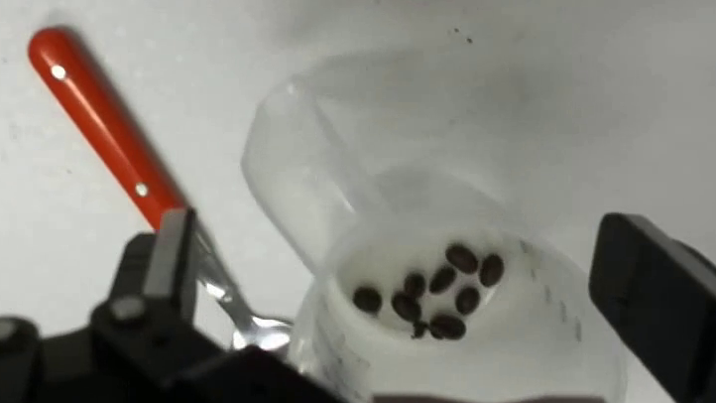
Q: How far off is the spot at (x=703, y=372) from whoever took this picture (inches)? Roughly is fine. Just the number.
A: 5
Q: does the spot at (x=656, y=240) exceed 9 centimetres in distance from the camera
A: Yes.
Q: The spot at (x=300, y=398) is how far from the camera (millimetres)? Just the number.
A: 90
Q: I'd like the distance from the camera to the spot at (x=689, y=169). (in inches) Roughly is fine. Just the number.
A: 10
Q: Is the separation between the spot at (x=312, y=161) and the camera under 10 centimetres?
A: No.
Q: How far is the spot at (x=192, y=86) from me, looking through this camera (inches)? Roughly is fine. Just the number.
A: 10
